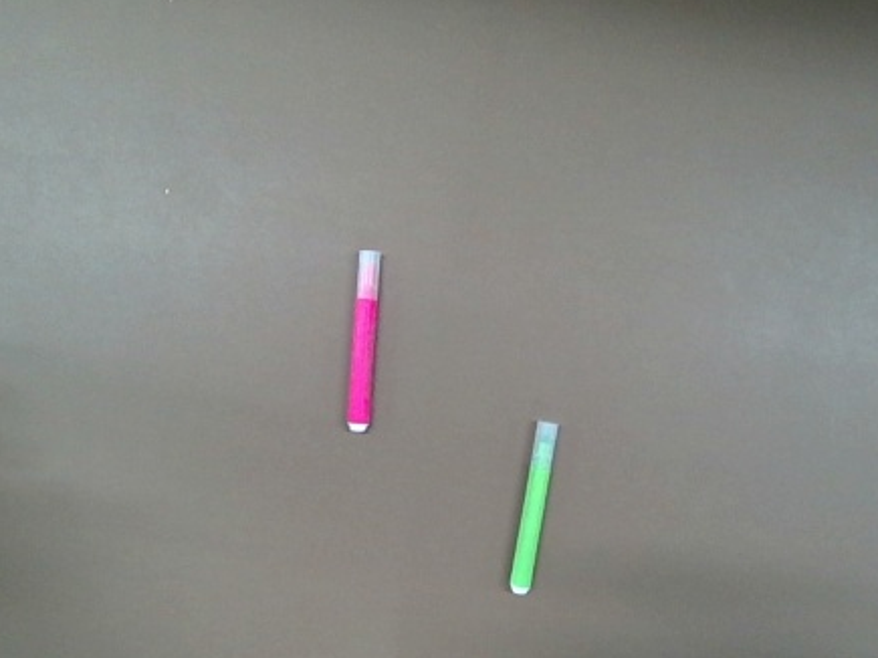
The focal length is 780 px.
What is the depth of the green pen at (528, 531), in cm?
59.2
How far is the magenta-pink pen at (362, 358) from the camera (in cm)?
57.0
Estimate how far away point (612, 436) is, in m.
0.59
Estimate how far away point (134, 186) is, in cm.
57.2
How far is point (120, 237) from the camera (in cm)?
57.5
